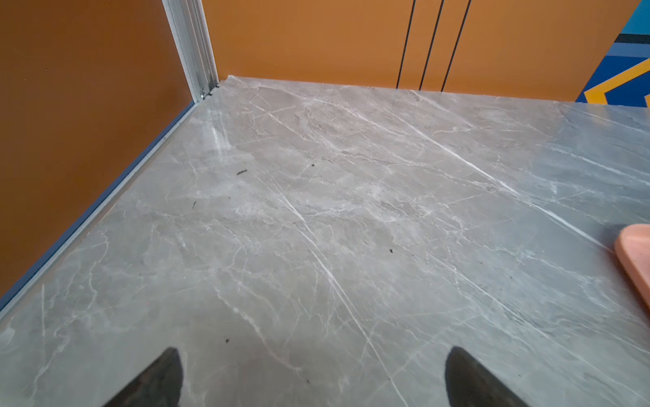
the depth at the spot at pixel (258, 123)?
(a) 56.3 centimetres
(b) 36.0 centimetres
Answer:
b
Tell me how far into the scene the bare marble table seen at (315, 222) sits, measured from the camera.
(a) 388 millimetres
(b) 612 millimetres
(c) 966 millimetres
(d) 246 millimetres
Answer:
d
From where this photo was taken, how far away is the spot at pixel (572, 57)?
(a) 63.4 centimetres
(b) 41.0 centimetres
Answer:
b
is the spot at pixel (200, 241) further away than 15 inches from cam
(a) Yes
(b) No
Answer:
b
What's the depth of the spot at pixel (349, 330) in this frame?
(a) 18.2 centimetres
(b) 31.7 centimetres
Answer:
a
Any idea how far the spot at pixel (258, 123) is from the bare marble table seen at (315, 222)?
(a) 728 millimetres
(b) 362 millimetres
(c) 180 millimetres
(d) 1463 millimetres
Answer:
c
